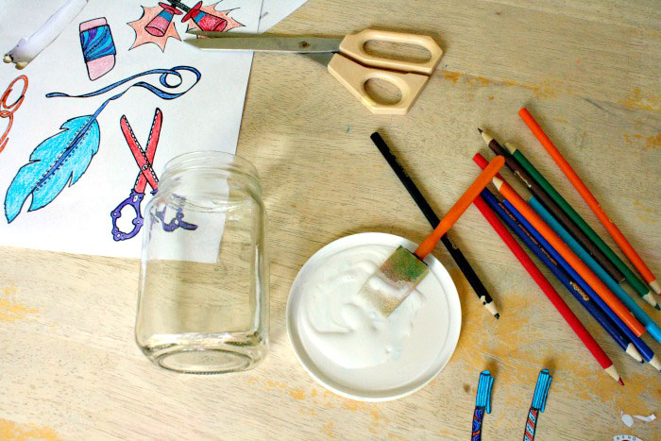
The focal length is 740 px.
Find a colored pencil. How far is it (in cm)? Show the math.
Location: (590, 200)
Edges: (520, 110), (660, 293)
Size in pixels = √((660 − 520)² + (293 − 110)²) = 230 px
Real size ≈ 16.8 cm
Depth = focal length × real size / size in pixels = 740 × 16.8 / 230 = 54.1 cm
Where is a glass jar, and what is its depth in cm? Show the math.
Location: (205, 268)
Edges: (201, 372), (209, 151)
Size in pixels = √((209 − 201)² + (372 − 151)²) = 221 px
Real size ≈ 15.3 cm
Depth = focal length × real size / size in pixels = 740 × 15.3 / 221 = 51.2 cm
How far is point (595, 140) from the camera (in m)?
0.563
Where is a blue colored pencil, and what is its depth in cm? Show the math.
Location: (560, 274)
Edges: (483, 191), (641, 361)
Size in pixels = √((641 − 483)² + (361 − 191)²) = 232 px
Real size ≈ 16.4 cm
Depth = focal length × real size / size in pixels = 740 × 16.4 / 232 = 52.3 cm
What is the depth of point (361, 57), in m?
0.589
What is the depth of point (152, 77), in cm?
60.1
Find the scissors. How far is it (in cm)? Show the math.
Location: (346, 59)
Edges: (189, 31), (429, 75)
Size in pixels = √((429 − 189)² + (75 − 31)²) = 244 px
Real size ≈ 19.5 cm
Depth = focal length × real size / size in pixels = 740 × 19.5 / 244 = 59.1 cm
